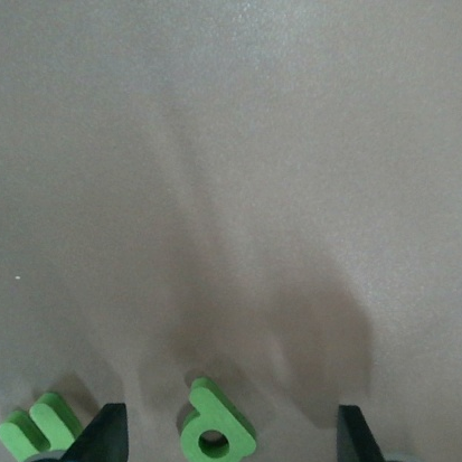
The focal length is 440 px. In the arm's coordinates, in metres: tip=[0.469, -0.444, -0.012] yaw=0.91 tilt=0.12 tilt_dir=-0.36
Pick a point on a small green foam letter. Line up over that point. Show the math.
Small green foam letter: pixel (215, 431)
Where the gripper would land: (231, 437)
Error right in the image ~ -0.006 m
Error up in the image ~ 0.004 m
Image right, in the arm's axes = (cos(yaw), sin(yaw)) = (cos(0.91), sin(0.91)) = (0.614, 0.790)
Image up, in the arm's axes = (-sin(yaw), cos(yaw)) = (-0.790, 0.614)
Move = error right * image right + error up * image up = -0.006 * (0.614, 0.790) + 0.004 * (-0.790, 0.614) = (-0.007, -0.002) m
Goal = tip + move = (0.469, -0.444) + (-0.007, -0.002) = (0.462, -0.446) m
Length of the move = sqrt((-0.007)**2 + (-0.002)**2) = 0.007 m
Lined up before the move (within 0.02 m)? 0.007 < 0.02, so yes
